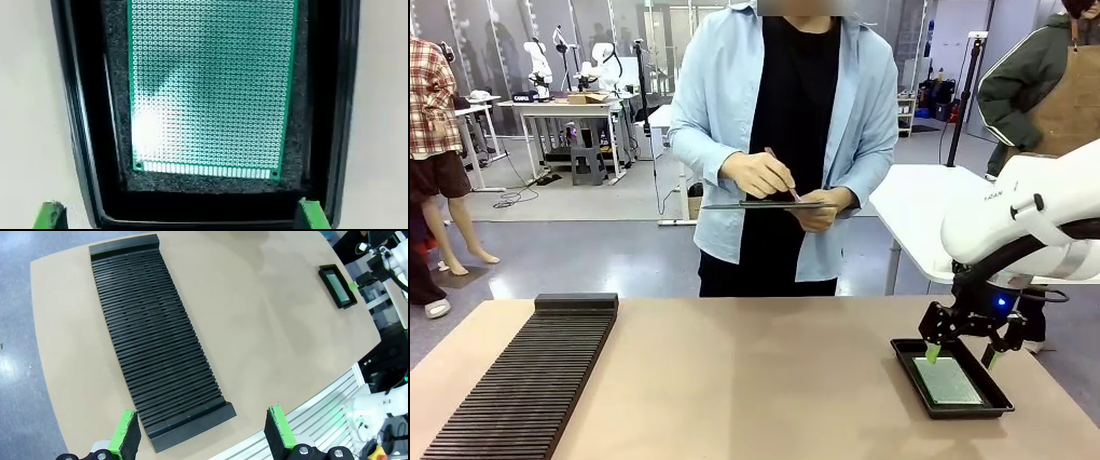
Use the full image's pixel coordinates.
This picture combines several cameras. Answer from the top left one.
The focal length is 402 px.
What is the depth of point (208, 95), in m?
0.198
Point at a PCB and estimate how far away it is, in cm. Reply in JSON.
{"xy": [212, 56], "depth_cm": 19.1}
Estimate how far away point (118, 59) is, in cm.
19.6
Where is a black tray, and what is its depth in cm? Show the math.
Pixel: (65, 45)
Opposite edges: (58, 43), (358, 43)
Size in the image = 358 - 58 = 300 px
Physical size ~ 13.5 cm
Depth = focal length * physical size / size in the image = 402 * 13.5 / 300 = 18.1 cm
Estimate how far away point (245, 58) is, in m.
0.189
